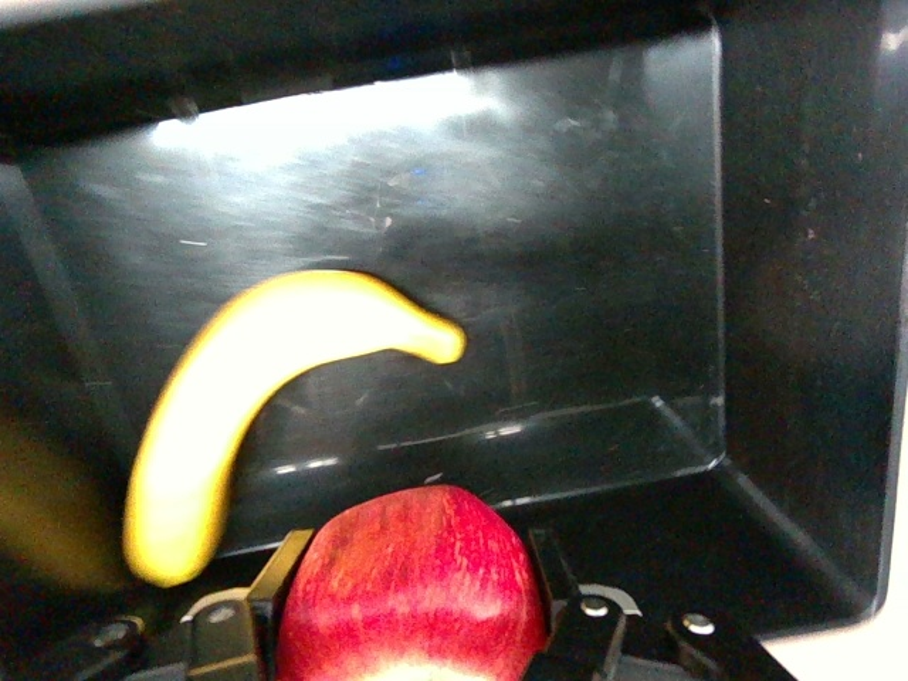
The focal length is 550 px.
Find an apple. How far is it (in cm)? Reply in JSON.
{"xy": [412, 589], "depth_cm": 11.3}
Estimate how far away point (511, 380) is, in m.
0.27
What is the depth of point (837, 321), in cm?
19.6
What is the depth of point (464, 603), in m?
0.11
